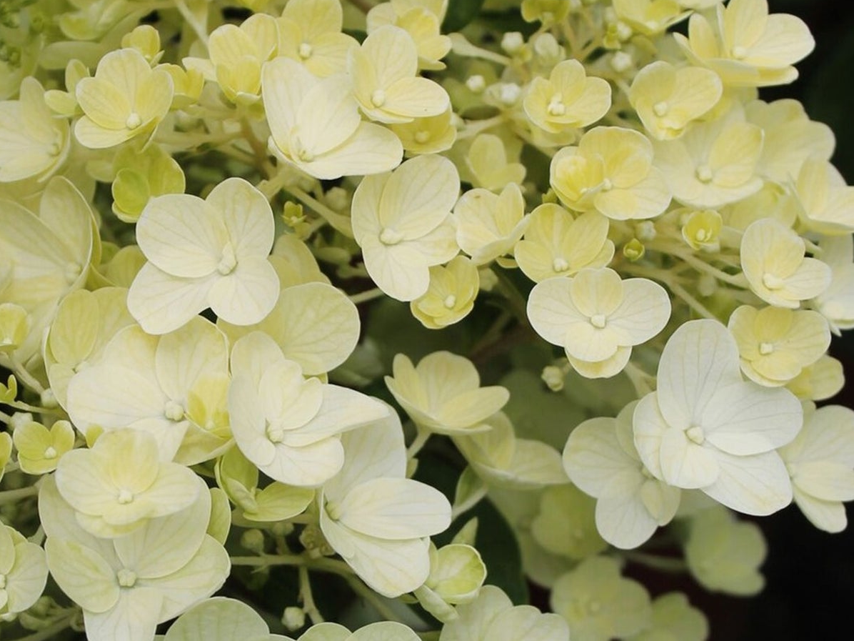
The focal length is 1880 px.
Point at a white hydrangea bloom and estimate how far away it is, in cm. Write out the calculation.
Pixel: (717, 424)
Endpoints: (670, 339), (768, 513)
Apparent size = √((768 − 670)² + (513 − 339)²) = 200 px
Actual size ≈ 3.7 cm
Distance = focal length × actual size ÷ apparent size = 1880 × 3.7 ÷ 200 = 34.8 cm
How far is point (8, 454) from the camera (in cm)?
33.7
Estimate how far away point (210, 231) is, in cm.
34.8
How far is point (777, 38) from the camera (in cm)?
38.6
